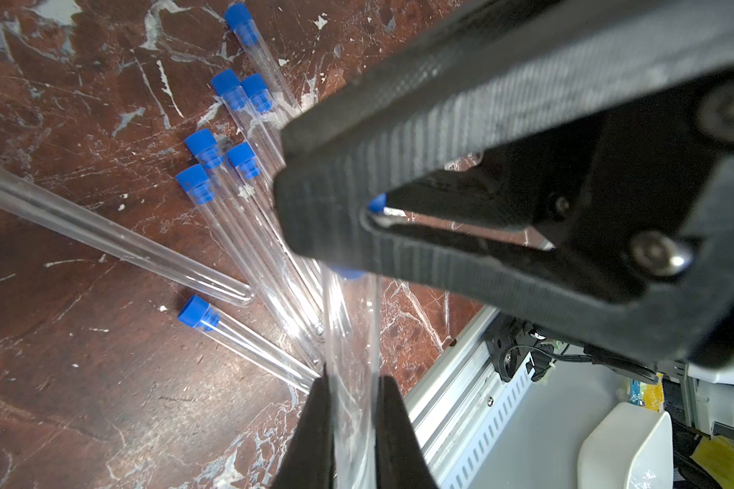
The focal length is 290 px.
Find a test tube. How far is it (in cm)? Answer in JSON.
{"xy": [97, 235], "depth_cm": 15.6}
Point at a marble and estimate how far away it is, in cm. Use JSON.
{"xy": [89, 393], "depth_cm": 15.5}
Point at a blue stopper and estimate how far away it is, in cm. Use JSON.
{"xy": [193, 179], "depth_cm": 17.1}
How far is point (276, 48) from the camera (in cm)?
21.4
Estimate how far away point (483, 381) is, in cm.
34.2
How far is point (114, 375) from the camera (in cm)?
16.1
